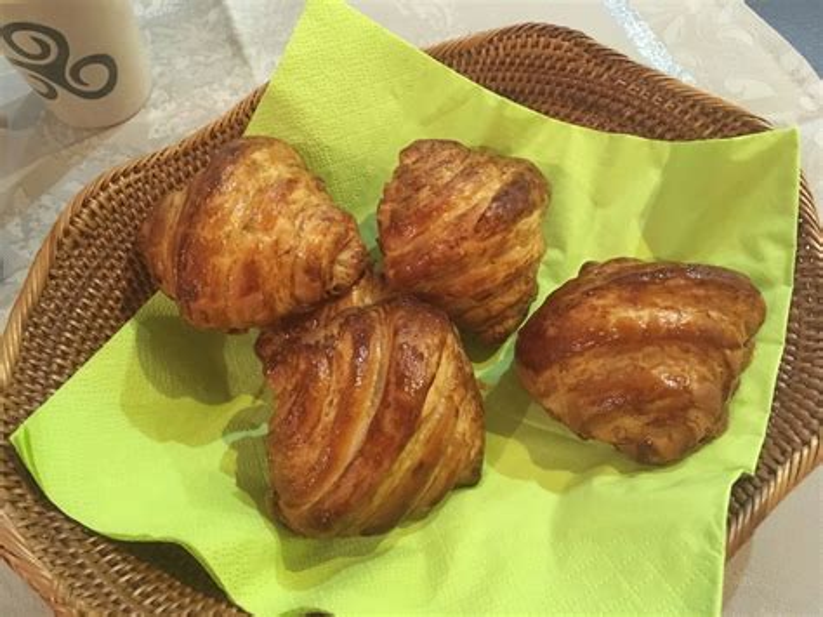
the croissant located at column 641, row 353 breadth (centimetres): 8.4
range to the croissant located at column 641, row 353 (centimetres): 58.4
